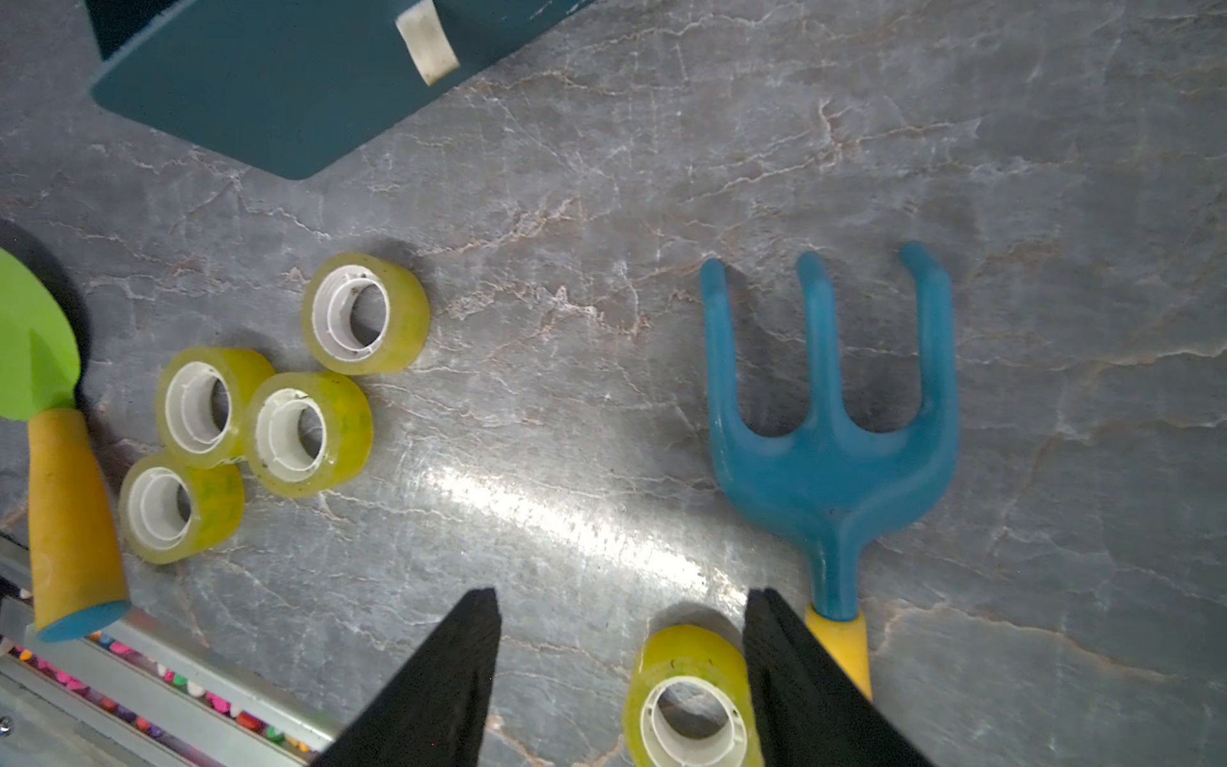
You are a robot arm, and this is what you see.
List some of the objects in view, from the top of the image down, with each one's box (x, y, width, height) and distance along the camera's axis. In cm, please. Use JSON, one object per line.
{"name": "dark teal box", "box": [86, 0, 506, 179], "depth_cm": 15.0}
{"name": "blue toy garden fork", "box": [701, 243, 258, 452], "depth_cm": 13.1}
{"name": "yellow tape roll", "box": [302, 252, 128, 123], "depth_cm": 17.3}
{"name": "yellow tape roll", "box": [155, 347, 120, 121], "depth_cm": 18.8}
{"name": "yellow tape roll", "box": [242, 373, 131, 125], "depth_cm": 17.9}
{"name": "yellow tape roll", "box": [119, 454, 125, 110], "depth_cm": 19.3}
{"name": "yellow tape roll", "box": [622, 625, 141, 142], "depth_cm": 14.7}

